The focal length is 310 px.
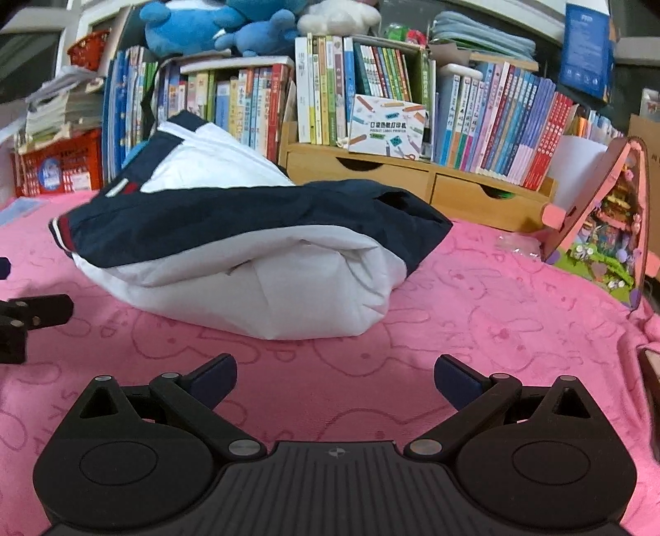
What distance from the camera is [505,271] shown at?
34.1 cm

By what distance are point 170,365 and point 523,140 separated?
2.003ft

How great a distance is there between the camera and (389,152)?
44.7 cm

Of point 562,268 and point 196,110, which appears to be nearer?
point 562,268

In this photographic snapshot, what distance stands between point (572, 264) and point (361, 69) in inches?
18.15

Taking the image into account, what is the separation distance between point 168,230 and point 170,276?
0.105 feet

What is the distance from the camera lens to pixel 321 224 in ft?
0.669

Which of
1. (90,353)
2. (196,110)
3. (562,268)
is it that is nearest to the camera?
(90,353)

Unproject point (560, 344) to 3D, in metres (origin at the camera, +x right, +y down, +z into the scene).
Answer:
(0.206, 0.054, 0.226)

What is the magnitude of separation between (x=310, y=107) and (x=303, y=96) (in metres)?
0.025

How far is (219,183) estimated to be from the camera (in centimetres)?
24.0

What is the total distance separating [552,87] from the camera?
0.380 metres

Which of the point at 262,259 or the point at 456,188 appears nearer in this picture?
the point at 262,259

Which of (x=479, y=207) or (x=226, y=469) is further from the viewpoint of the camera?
(x=479, y=207)

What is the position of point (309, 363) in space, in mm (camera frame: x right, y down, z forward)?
(-17, 50, 192)

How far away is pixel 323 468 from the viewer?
0.050m

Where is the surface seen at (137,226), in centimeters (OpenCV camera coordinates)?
(-14.3, -4.2, 18.8)

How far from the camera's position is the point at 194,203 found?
19.6cm

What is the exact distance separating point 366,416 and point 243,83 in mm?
520

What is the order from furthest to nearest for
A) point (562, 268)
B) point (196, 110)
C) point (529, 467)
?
point (196, 110), point (562, 268), point (529, 467)

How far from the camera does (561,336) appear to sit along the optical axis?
9.36 inches

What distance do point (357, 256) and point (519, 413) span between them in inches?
5.69

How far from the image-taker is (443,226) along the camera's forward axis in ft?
0.793
